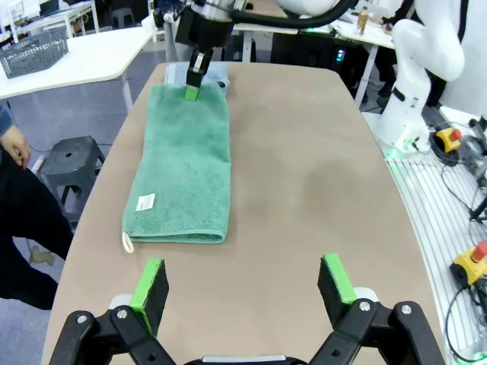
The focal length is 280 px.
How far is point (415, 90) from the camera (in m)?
0.65
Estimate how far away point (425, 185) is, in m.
0.71
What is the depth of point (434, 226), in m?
0.62
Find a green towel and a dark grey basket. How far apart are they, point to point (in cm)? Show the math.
Green towel: pixel (185, 163), depth ≈ 49.1 cm
Dark grey basket: pixel (36, 52), depth ≈ 84.4 cm
Difference across the image ≈ 95.1 cm
Depth difference = 84.4 - 49.1 = 35.3 cm
Total distance = sqrt(difference across the image^2 + depth difference^2) = sqrt(95.1^2 + 35.3^2) = 101.4 cm
